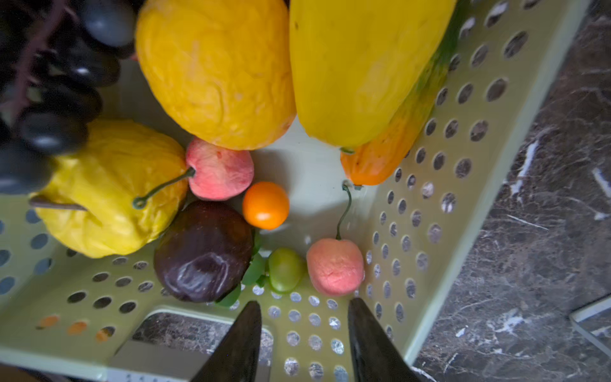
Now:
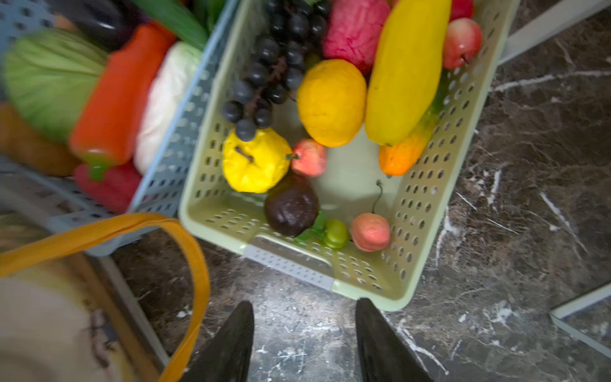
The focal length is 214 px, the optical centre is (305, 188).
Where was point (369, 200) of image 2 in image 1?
[334, 212]
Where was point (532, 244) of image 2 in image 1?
[564, 240]
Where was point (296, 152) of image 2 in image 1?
[189, 164]
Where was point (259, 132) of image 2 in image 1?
[62, 161]
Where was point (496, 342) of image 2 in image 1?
[499, 350]
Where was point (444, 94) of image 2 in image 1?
[460, 18]
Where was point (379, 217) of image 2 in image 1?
[346, 248]
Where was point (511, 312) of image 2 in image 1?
[521, 320]
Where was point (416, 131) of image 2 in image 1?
[403, 110]
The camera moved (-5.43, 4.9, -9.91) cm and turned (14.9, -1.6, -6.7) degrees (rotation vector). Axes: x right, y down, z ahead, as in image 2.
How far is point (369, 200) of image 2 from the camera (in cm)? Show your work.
Match in image 1: (334, 212)
Lens distortion: small
With the camera's turn undone = (334, 212) rotated by (-14.9, 1.6, 6.7) degrees = (336, 275)
Shift in y = 275 - 200 = 75 px
Pixels from centre = 275 - 188 = 87 px
Depth = (focal length * move down - pixels from centre * move ahead) / shift = (214 * 4.9 - 87 * (-9.91)) / 75 = (1048.6 - (-862.17)) / 75 = 1910.77 / 75 = 25.5 cm
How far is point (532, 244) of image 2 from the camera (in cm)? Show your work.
Match in image 1: (564, 240)
Lens distortion: small
With the camera's turn undone = (564, 240) rotated by (-14.9, 1.6, 6.7) degrees = (603, 345)
Shift in y = 345 - 244 = 101 px
Pixels from centre = 345 - 188 = 157 px
Depth = (focal length * move down - pixels from centre * move ahead) / shift = (214 * 4.9 - 157 * (-9.91)) / 101 = (1048.6 - (-1555.87)) / 101 = 2604.47 / 101 = 25.8 cm
